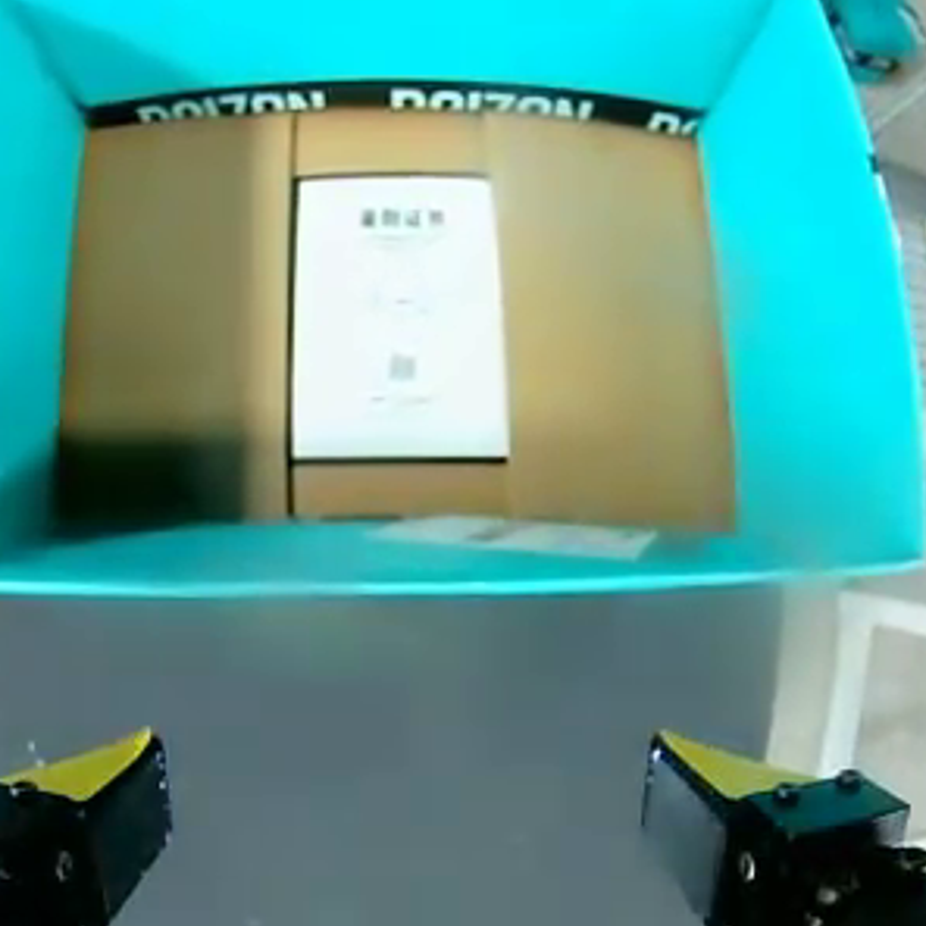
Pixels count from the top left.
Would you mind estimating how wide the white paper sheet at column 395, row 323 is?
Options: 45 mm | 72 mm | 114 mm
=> 114 mm
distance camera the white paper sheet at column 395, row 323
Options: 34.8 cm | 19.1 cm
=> 34.8 cm
